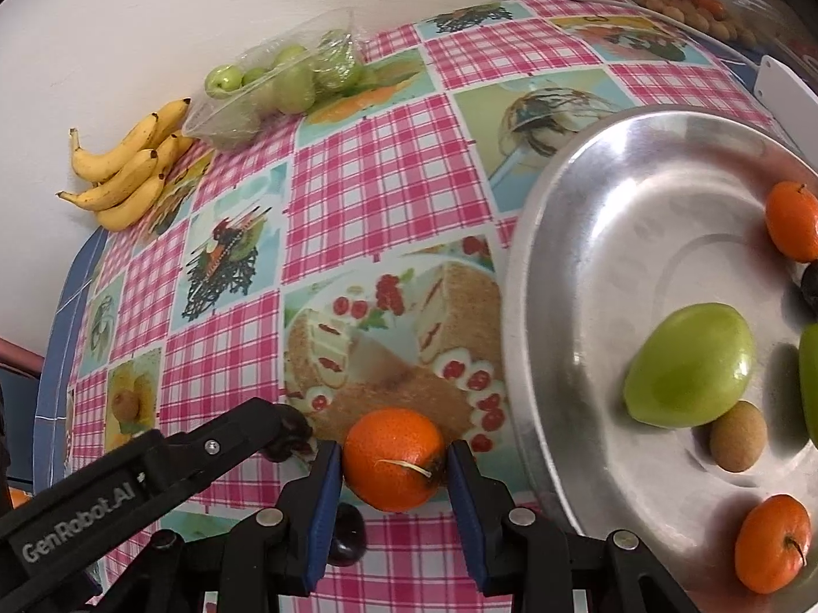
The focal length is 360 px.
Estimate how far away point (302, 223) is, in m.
0.212
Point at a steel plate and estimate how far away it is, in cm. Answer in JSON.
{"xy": [641, 221], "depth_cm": 12.5}
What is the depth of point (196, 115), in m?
0.261
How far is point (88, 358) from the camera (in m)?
0.327
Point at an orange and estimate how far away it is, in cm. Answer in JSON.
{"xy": [393, 451], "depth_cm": 11.2}
